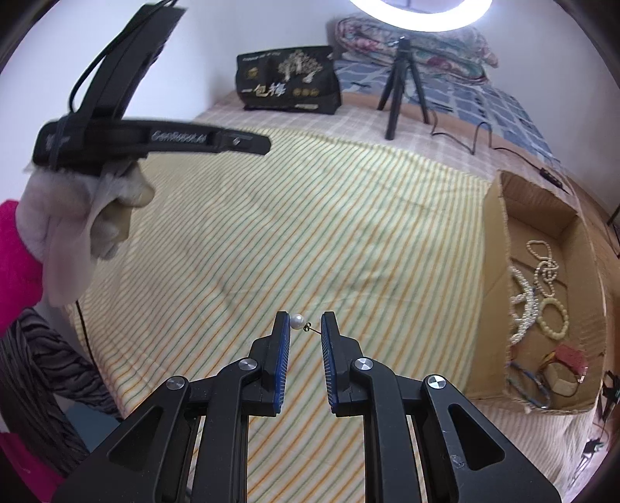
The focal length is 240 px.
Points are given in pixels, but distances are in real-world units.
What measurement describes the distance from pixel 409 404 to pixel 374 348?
125 mm

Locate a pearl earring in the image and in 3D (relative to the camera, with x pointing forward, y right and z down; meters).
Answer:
(297, 322), at (0.121, -0.004, 0.034)

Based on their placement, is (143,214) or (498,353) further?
(143,214)

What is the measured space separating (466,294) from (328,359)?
0.183m

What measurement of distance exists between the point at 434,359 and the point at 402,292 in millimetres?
69

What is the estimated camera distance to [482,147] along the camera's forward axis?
1.093 feet

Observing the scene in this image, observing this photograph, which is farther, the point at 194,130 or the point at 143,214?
the point at 143,214

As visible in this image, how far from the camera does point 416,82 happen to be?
0.314m

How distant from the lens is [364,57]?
0.785 meters

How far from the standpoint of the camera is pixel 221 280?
0.231 m

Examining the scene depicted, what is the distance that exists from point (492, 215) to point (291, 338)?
24.4 centimetres

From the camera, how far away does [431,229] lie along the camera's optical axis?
23.6 centimetres

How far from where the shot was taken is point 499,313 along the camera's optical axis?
134 mm

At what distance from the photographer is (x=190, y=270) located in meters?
0.243

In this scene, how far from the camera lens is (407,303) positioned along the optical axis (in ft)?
0.643

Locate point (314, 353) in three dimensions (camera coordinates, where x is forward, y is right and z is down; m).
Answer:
(0.184, 0.007, 0.078)

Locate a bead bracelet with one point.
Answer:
(554, 319)

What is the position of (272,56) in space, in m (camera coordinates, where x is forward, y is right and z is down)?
(0.365, -0.069, -0.421)

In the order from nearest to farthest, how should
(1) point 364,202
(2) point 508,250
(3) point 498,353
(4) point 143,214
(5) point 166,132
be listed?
(5) point 166,132 → (3) point 498,353 → (2) point 508,250 → (1) point 364,202 → (4) point 143,214
